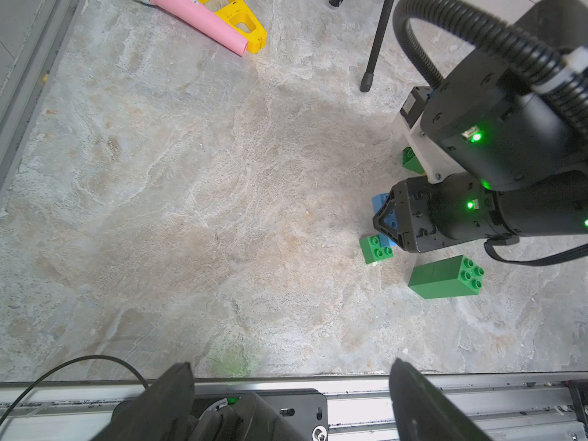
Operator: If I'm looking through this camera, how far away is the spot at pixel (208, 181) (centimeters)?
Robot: Roughly 29.3 centimeters.
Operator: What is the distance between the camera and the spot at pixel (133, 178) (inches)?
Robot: It's about 10.6 inches away.
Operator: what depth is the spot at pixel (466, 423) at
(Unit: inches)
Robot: 2.4 inches or so.
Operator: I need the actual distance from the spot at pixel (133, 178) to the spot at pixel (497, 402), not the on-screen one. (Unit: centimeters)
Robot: That's roughly 52.5 centimeters.
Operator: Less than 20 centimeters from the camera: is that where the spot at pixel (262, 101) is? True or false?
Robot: False
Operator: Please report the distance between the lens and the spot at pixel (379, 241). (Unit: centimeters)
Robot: About 32.3 centimeters from the camera.
